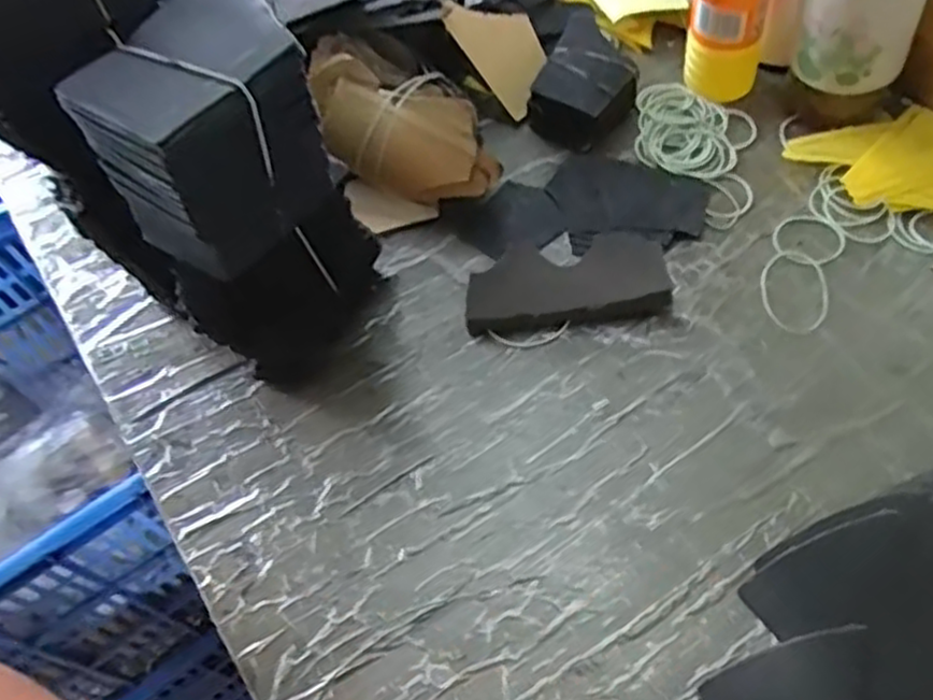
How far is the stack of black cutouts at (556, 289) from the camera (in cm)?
49.5
